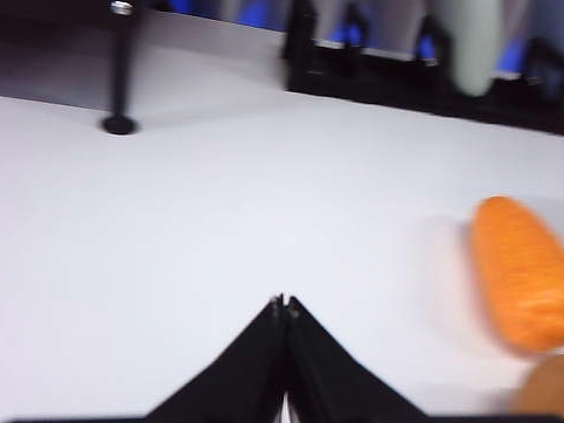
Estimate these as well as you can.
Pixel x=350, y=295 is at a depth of 313 millimetres.
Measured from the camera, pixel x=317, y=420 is 83 millimetres away.
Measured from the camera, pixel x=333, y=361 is 95 millimetres away.
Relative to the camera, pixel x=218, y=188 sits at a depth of 379 millimetres.
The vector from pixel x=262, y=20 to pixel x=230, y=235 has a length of 511 millimetres.
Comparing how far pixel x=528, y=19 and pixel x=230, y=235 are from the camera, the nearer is pixel x=230, y=235.
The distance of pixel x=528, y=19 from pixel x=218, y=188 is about 517 millimetres.
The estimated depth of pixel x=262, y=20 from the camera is 759 millimetres.
